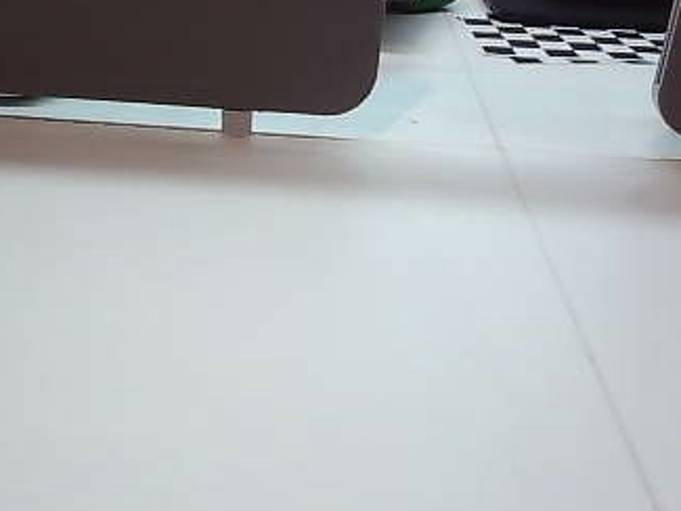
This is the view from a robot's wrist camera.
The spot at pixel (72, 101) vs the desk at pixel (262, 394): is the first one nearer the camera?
no
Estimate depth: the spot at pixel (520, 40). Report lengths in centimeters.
105.0 cm
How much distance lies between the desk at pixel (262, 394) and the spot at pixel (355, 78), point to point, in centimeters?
33.9 cm
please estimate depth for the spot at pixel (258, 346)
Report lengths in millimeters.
445 mm
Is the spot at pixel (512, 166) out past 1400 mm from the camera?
no
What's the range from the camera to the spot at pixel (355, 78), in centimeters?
68.9 cm
